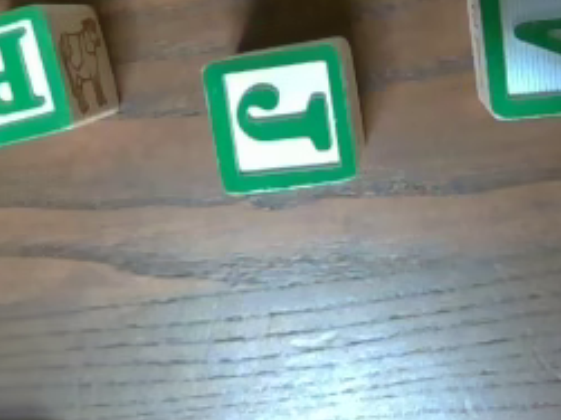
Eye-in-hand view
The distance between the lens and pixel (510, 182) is 182 millimetres.
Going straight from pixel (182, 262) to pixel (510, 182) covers 88 millimetres.
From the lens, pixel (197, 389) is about 211 millimetres away.
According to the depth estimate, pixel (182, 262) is 202 millimetres from the camera.
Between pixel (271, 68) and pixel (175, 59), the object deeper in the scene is pixel (175, 59).
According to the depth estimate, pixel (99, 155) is 198 millimetres from the camera.
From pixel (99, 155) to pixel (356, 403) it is 97 millimetres.
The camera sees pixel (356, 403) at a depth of 204 millimetres.
